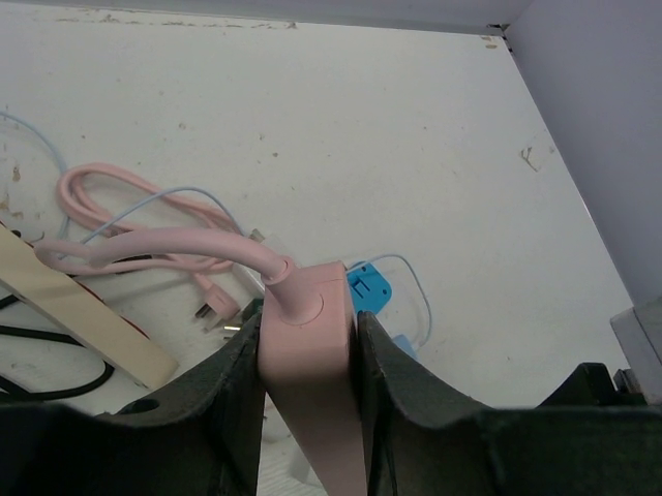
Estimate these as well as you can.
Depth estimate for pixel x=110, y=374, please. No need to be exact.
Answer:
14 inches, roughly.
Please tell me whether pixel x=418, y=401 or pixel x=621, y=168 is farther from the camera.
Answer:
I think pixel x=621, y=168.
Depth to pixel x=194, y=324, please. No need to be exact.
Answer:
Roughly 15 inches from the viewpoint.
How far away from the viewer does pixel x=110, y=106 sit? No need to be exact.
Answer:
The camera is 17 inches from pixel x=110, y=106.
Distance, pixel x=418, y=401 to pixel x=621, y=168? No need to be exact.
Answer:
The distance is about 32 inches.
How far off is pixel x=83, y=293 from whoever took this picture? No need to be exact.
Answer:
Looks like 12 inches.
